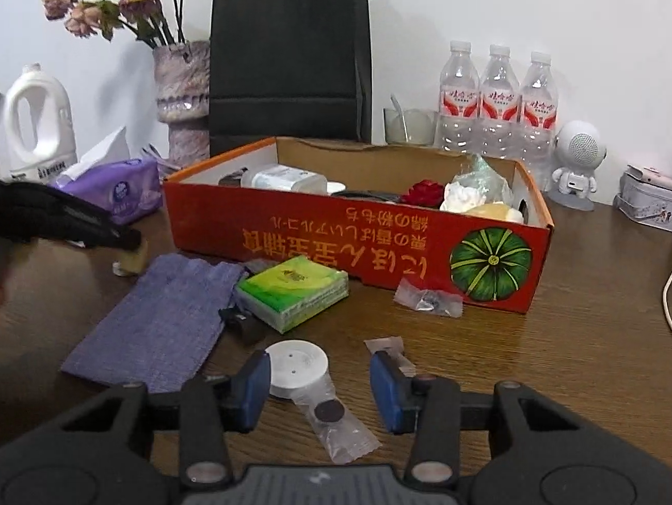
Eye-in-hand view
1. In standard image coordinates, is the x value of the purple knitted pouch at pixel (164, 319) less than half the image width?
Yes
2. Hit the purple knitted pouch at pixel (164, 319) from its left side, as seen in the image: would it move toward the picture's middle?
Yes
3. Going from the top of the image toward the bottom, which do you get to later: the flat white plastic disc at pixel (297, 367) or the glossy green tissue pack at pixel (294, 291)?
The flat white plastic disc
